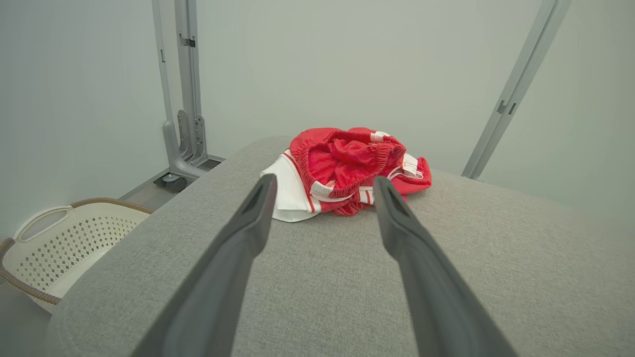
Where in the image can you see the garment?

(347, 173)

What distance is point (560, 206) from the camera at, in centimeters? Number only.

44.2

